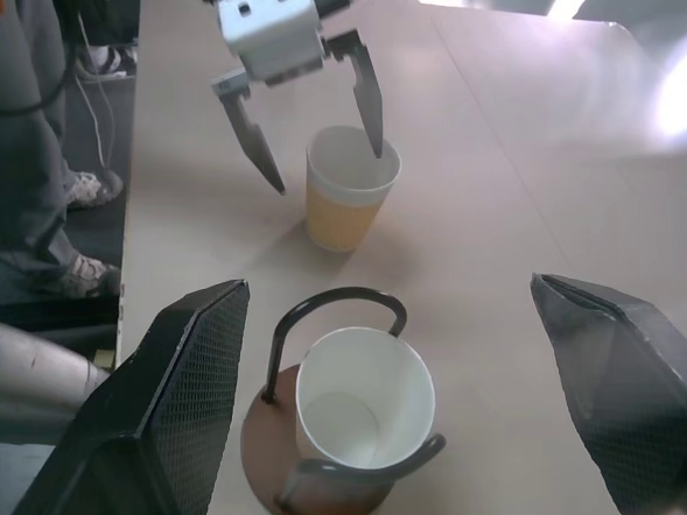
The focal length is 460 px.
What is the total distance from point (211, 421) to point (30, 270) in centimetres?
102.4

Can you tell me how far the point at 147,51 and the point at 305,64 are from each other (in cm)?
36.9

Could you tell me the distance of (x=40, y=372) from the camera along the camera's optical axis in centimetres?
44.8

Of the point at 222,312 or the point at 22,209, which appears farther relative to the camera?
the point at 22,209

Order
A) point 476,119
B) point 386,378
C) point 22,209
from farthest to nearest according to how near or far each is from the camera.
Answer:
1. point 22,209
2. point 476,119
3. point 386,378

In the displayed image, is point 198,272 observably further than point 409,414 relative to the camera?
Yes

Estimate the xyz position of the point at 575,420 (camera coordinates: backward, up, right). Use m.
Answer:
(-0.084, -0.030, 0.043)

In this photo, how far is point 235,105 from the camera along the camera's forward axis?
265mm

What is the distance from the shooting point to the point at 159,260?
0.362 m

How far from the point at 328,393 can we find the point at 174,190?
222 millimetres

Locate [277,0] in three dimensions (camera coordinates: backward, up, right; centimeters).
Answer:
(-19.9, 11.3, -2.9)

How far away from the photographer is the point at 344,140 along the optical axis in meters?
0.339

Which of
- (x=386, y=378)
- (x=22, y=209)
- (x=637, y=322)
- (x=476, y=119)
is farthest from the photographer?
(x=22, y=209)

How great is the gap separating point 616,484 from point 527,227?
415 millimetres

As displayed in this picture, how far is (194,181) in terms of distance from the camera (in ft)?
1.346

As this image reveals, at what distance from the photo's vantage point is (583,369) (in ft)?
0.264

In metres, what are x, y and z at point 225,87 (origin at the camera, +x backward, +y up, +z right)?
(-0.254, 0.094, -0.065)

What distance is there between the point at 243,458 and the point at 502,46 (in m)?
0.650

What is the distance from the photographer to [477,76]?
1.984 ft

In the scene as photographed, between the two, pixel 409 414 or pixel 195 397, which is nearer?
pixel 195 397

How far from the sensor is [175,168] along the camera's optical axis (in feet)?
1.358

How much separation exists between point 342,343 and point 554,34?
2.308 ft

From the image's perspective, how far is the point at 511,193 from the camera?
484 millimetres
